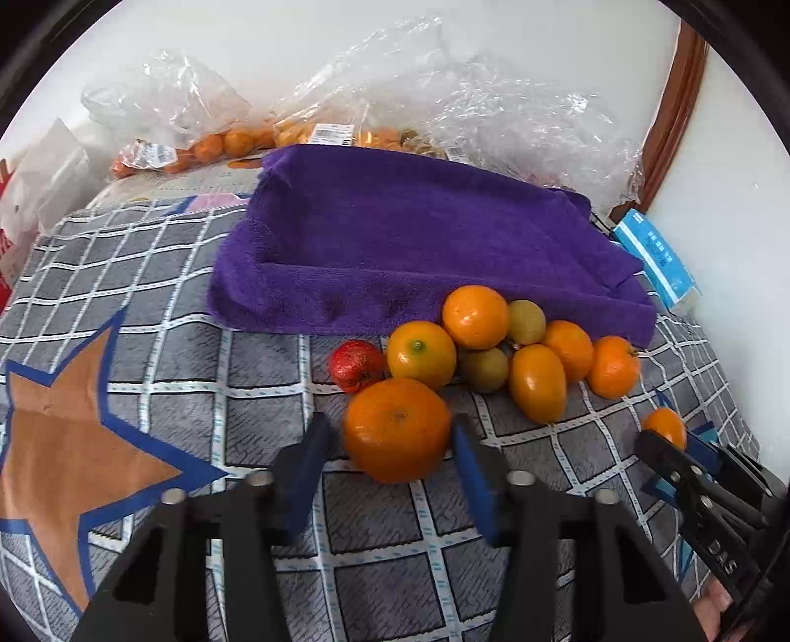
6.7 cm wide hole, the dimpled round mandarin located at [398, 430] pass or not yes
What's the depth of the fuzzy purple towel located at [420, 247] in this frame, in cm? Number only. 21.5
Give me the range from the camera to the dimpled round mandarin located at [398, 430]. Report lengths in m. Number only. 0.100
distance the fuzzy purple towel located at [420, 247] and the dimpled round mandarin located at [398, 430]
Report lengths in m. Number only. 0.153
